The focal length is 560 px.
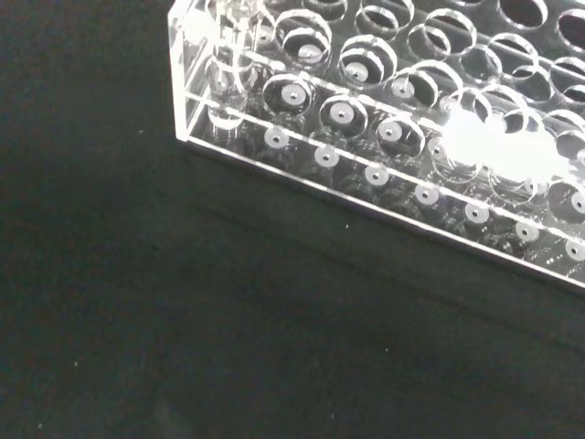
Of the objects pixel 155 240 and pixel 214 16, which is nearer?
pixel 214 16

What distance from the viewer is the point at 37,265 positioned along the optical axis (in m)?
0.217

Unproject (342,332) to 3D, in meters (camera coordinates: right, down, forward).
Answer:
(0.019, 0.046, 0.227)

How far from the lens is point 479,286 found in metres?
0.245

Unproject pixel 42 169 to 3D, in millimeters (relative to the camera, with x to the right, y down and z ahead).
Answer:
(-104, -21, 232)

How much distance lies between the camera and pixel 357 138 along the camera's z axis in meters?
0.222

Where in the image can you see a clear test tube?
(228,79)

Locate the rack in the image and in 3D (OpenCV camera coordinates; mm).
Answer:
(384, 183), at (40, -17, 253)

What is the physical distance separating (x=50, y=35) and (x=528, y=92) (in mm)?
206

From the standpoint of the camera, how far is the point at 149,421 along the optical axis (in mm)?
203

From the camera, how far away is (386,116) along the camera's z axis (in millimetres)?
221

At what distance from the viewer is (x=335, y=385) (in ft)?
0.717

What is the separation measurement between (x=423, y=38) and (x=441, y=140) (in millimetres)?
39

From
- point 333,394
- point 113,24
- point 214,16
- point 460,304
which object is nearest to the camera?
point 214,16

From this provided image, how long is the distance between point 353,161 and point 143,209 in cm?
9.5

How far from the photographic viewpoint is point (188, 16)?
188mm

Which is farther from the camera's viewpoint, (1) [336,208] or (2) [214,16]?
(1) [336,208]

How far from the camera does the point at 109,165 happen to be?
0.780 ft

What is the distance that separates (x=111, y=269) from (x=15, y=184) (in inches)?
2.10
